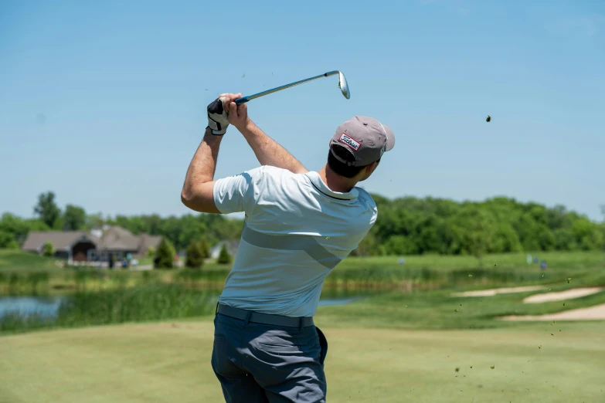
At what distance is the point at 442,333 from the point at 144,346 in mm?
4422

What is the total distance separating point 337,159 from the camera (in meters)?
2.53

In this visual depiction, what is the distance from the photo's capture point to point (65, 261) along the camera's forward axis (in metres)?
71.1

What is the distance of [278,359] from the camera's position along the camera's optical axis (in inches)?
100

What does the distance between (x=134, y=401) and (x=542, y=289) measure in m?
16.4

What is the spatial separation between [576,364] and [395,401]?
2297 mm

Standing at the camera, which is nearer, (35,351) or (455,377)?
(455,377)

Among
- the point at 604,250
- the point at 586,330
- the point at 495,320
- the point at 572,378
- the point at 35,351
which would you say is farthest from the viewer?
the point at 604,250

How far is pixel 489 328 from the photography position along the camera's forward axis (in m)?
11.0

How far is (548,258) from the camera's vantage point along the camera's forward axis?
218 feet

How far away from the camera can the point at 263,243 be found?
2.54 metres

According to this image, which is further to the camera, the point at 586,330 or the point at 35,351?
the point at 586,330

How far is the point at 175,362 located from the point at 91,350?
140 cm

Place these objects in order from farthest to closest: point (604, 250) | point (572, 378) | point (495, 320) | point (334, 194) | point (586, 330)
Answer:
point (604, 250) → point (495, 320) → point (586, 330) → point (572, 378) → point (334, 194)

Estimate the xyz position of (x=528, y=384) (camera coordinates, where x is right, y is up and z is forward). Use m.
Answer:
(2.00, -1.61, 5.83)

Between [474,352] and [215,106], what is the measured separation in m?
5.75

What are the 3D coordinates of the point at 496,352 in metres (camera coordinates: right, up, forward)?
(2.19, -1.70, 7.45)

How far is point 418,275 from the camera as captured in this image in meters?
33.2

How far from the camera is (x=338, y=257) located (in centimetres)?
274

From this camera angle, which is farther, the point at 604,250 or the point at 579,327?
the point at 604,250

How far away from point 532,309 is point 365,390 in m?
10.2

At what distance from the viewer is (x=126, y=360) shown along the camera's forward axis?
280 inches

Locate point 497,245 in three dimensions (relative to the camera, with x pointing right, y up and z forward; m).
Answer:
(23.22, -5.28, 78.50)
